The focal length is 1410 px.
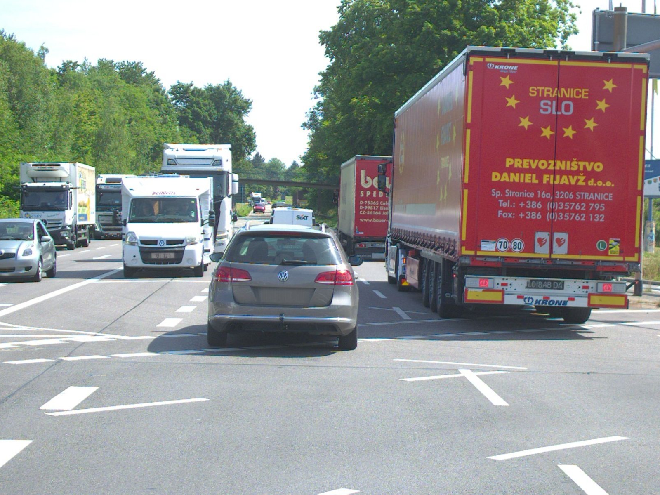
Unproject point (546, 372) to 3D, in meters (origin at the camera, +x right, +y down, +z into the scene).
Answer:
(2.27, 1.30, 14.82)

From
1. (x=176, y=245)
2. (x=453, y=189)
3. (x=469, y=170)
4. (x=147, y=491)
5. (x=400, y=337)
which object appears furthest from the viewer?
(x=176, y=245)

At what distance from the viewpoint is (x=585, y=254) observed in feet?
63.5

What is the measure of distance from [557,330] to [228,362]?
7.26 meters

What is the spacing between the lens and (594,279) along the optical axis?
68.2 ft

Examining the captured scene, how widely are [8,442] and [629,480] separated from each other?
4.03 m

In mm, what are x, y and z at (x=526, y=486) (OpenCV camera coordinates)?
(1158, 1394, 8315)

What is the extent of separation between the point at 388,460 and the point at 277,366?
5.50 m

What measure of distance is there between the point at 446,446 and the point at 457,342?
8383mm

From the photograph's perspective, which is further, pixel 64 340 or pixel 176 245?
pixel 176 245

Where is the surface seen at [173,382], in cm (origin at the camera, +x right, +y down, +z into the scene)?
(-143, 123, 1293)

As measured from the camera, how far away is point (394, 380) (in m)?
13.6

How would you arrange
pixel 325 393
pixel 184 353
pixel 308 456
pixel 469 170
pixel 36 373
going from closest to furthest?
pixel 308 456, pixel 325 393, pixel 36 373, pixel 184 353, pixel 469 170

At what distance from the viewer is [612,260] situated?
19379 millimetres

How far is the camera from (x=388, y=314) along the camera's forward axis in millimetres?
22846

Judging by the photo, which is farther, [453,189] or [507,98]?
[453,189]

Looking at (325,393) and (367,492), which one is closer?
(367,492)

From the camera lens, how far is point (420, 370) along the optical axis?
1473 centimetres

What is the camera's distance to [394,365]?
15013 mm

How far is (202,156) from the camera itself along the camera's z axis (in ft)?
159

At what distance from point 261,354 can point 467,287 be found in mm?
6620

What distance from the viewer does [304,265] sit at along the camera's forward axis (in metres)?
15.4

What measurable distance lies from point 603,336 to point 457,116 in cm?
437
